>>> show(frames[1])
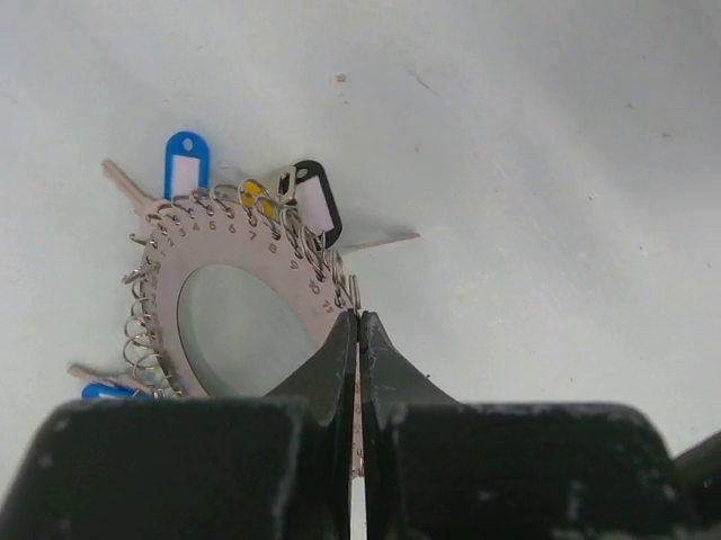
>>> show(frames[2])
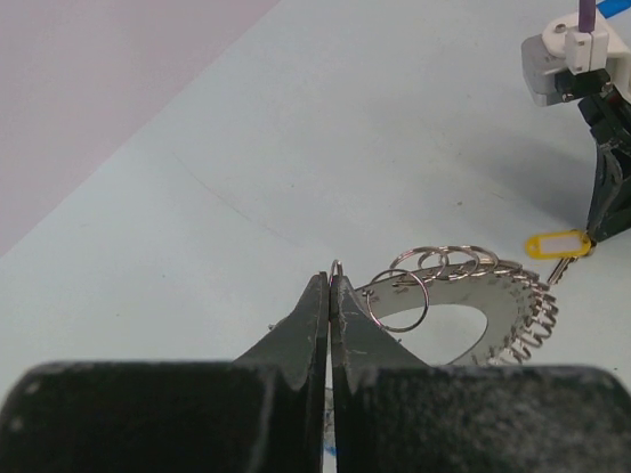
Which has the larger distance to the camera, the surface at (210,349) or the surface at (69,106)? The surface at (69,106)
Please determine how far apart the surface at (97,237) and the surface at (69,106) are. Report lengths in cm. Approx. 17.0 cm
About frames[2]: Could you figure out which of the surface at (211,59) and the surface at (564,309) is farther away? The surface at (211,59)
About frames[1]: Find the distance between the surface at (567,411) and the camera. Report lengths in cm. Approx. 3.5 cm
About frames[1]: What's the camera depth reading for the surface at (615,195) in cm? Approx. 19.7 cm
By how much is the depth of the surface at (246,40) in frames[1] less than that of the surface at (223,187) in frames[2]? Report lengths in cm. 33.3 cm
